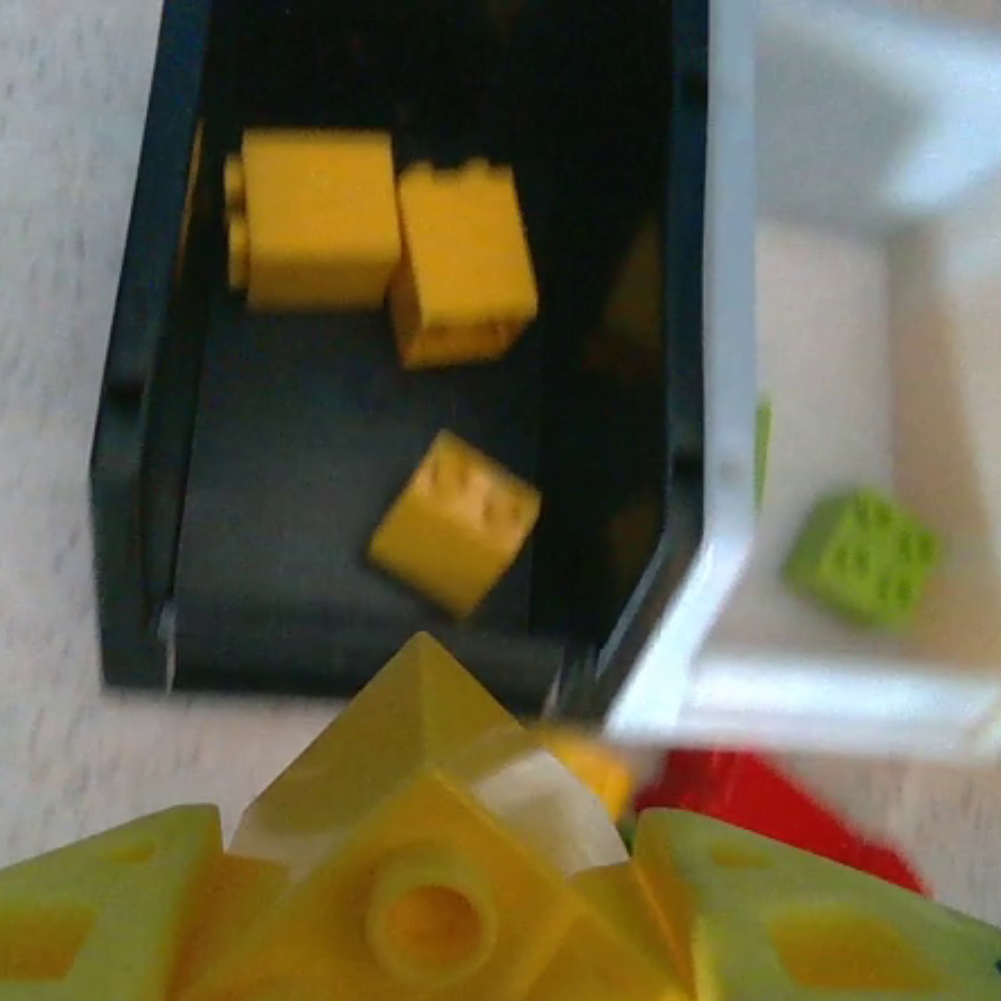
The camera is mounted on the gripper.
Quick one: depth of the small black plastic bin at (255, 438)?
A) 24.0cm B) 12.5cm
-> A
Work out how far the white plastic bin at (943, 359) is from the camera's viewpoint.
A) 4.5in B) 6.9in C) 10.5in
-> C
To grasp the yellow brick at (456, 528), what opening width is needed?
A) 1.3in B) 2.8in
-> A
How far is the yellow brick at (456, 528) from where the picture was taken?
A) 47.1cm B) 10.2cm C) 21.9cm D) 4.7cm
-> C
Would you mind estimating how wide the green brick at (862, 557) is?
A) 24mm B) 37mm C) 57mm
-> B
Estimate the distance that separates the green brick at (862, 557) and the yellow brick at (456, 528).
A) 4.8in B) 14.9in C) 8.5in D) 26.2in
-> A
